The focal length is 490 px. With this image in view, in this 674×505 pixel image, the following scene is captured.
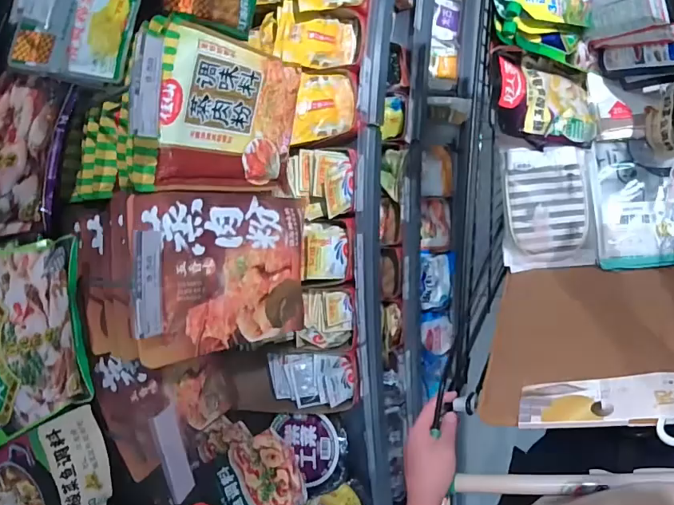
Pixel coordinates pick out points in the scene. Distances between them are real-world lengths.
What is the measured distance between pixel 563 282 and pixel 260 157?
0.55m

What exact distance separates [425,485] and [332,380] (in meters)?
0.39

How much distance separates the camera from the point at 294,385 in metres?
0.93

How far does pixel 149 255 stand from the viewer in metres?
0.47

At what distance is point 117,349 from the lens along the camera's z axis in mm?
543

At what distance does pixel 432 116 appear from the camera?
1.25m

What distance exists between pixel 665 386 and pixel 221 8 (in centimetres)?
78.0

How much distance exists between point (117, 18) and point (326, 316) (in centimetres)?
61.6

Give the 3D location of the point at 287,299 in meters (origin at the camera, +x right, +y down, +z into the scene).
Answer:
(-0.068, 0.061, 0.663)

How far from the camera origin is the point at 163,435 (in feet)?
1.53

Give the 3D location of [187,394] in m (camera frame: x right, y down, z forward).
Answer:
(-0.239, 0.199, 0.705)

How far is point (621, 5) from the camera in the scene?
0.64 m

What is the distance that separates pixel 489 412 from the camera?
1.771ft

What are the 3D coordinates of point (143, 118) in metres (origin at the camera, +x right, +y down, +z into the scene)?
(-0.196, -0.129, 0.440)

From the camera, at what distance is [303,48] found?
815mm

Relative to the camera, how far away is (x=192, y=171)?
1.809 feet
